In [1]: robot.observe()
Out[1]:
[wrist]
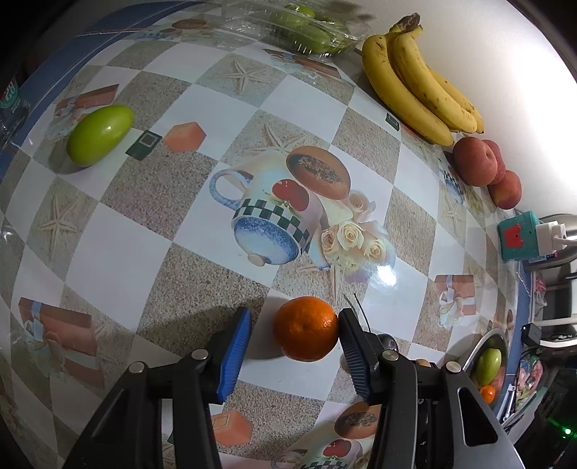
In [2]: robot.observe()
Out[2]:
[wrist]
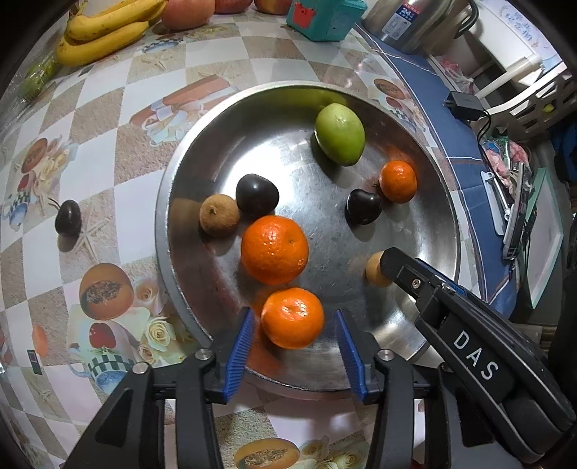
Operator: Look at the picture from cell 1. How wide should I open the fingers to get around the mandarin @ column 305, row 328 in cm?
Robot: approximately 3.5 cm
